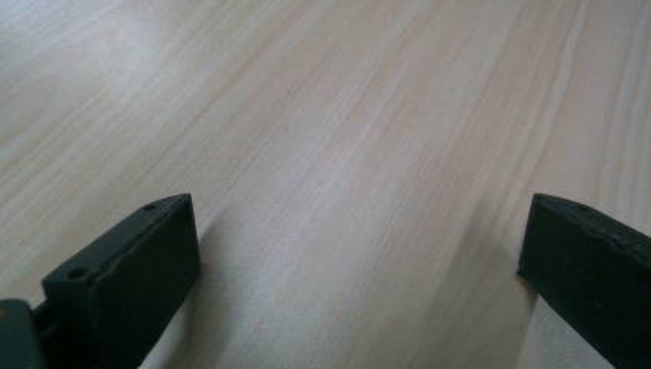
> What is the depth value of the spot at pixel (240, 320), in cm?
9.5 centimetres
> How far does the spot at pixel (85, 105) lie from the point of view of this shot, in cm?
12.8 centimetres
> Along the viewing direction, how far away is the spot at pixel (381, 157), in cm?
11.9 centimetres
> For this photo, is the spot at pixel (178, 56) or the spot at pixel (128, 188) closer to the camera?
the spot at pixel (128, 188)
